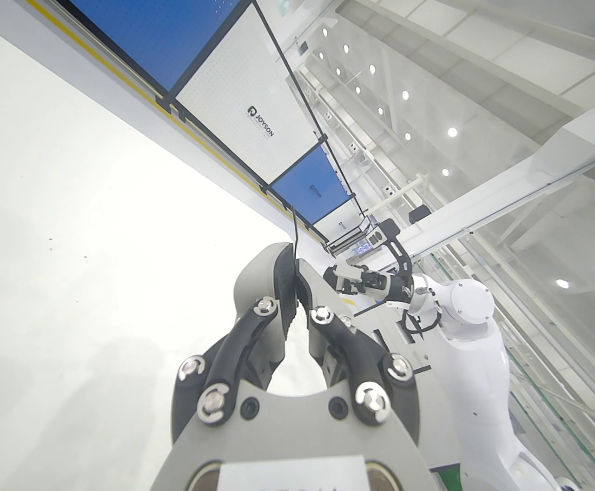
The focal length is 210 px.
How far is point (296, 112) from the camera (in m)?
2.010
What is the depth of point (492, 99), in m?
3.053
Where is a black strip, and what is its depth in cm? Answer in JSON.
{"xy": [323, 138], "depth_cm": 230.7}
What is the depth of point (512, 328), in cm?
391.0
